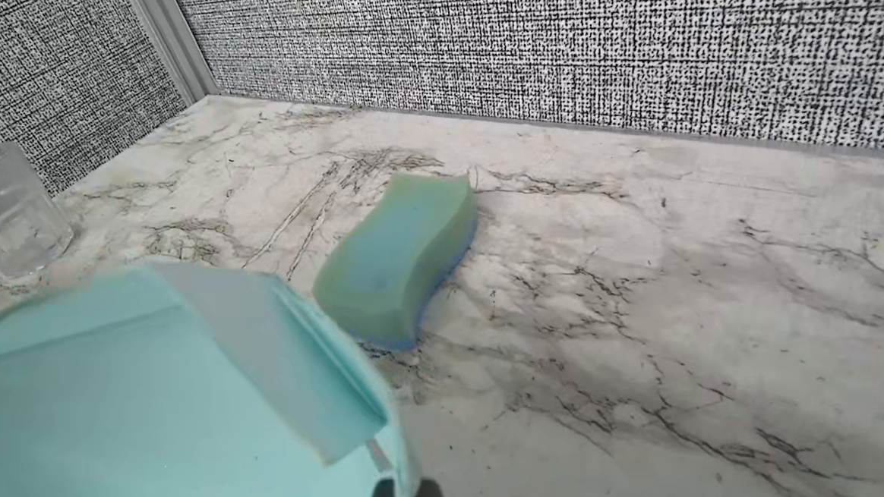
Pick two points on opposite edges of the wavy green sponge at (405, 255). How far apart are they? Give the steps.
Real size ≈ 6.3 cm
Edge pixels: (355, 227), (447, 278)
Size in pixels = √((447 − 355)² + (278 − 227)²) = 105 px
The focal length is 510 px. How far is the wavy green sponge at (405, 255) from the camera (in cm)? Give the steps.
Distance from the camera = focal length × real size ÷ size in pixels = 510 × 6.3 ÷ 105 = 30.6 cm
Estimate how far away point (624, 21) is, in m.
0.37
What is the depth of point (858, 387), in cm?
20.1
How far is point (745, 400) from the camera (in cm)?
20.9
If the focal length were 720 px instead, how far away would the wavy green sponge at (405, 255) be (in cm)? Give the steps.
Distance from the camera = focal length × real size ÷ size in pixels = 720 × 6.3 ÷ 105 = 43.2 cm
